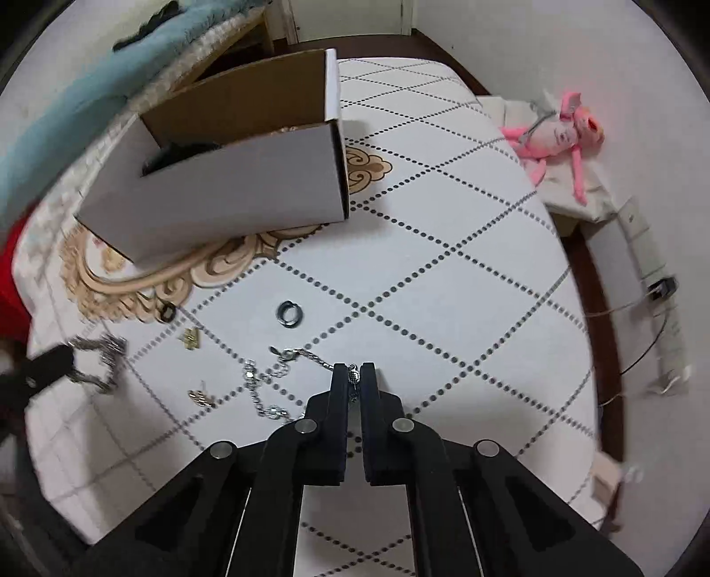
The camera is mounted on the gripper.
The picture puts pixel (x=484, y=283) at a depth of 5 inches.
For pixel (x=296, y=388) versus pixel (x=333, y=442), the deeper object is pixel (x=296, y=388).
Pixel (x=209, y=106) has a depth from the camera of 6 inches.
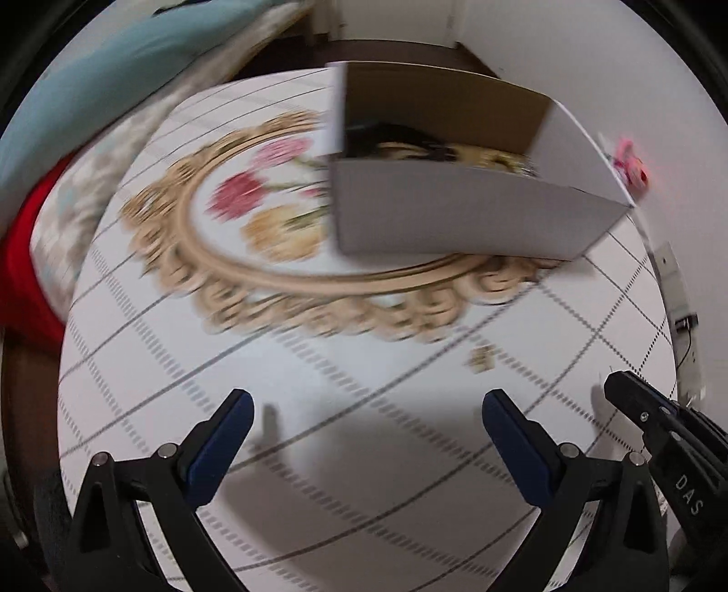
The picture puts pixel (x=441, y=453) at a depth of 5 inches.
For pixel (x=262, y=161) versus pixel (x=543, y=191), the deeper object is pixel (x=262, y=161).
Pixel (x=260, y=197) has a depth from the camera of 7 inches.
